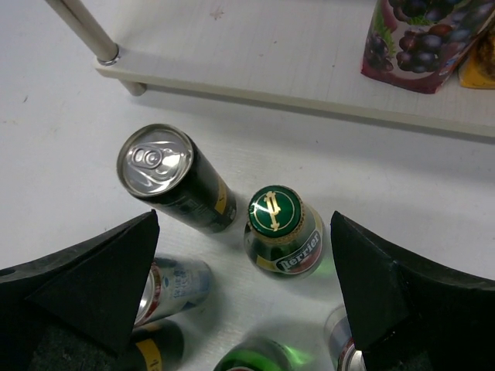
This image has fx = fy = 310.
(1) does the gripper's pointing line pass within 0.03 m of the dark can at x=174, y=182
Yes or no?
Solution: No
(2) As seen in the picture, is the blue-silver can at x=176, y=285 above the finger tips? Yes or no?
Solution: No.
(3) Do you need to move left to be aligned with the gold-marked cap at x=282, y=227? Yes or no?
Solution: No
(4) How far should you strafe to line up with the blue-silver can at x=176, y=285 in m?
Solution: Close to 0.052 m left.
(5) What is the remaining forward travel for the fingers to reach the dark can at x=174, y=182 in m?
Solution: Approximately 0.046 m.
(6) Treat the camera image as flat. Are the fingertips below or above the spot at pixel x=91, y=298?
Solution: In the camera image, the fingertips are above the spot at pixel x=91, y=298.
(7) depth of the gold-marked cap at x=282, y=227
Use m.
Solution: It's about 0.139 m away.
